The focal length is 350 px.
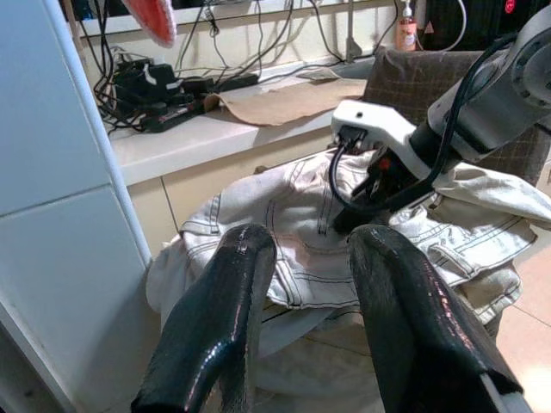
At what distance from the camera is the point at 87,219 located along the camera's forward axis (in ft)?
1.033

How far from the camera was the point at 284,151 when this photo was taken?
2.390 ft

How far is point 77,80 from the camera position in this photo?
26.7cm

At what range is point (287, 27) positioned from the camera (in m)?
1.072

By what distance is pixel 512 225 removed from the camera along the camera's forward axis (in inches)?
13.90

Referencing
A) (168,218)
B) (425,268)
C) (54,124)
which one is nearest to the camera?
(425,268)

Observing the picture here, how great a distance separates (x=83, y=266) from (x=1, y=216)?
0.080m

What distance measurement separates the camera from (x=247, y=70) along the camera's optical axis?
1.053 m

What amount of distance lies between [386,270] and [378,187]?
0.241 meters

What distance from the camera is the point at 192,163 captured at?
615mm

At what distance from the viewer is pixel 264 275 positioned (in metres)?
0.087

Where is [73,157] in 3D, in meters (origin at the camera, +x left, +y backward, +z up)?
(0.170, -0.289, 0.041)

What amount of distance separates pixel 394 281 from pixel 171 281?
0.260 m

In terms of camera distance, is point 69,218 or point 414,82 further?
point 414,82

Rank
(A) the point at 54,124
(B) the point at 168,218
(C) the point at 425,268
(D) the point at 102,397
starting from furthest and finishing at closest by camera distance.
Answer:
(B) the point at 168,218
(D) the point at 102,397
(A) the point at 54,124
(C) the point at 425,268

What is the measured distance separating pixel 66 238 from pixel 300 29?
1.013 meters

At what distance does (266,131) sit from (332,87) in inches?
10.73

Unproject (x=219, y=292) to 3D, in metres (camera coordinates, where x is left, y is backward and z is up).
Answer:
(0.011, -0.065, -0.016)

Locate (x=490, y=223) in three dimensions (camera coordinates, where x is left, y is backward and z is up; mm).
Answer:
(-215, -357, -18)

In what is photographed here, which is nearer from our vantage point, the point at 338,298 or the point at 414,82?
the point at 338,298

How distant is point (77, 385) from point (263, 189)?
0.939 ft

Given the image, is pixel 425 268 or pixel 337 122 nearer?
pixel 425 268

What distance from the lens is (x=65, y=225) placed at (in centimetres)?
30.6
